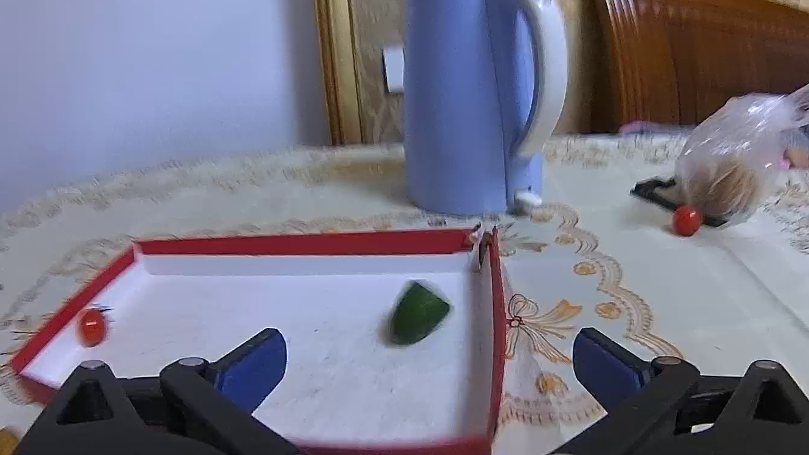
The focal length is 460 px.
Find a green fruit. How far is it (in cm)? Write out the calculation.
Location: (420, 311)
Edges: (395, 343), (433, 292)
Apparent span = √((433 − 395)² + (343 − 292)²) = 64 px
Real span ≈ 4.0 cm
Depth = focal length × real span ÷ apparent span = 460 × 4.0 ÷ 64 = 28.8 cm
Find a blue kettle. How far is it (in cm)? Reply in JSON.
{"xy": [484, 37], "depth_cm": 38.7}
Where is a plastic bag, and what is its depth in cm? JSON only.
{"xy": [727, 166], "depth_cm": 34.0}
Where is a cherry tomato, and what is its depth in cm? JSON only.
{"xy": [93, 325], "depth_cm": 26.8}
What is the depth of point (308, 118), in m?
1.02
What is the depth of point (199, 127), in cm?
96.7
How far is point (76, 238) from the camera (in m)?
0.47
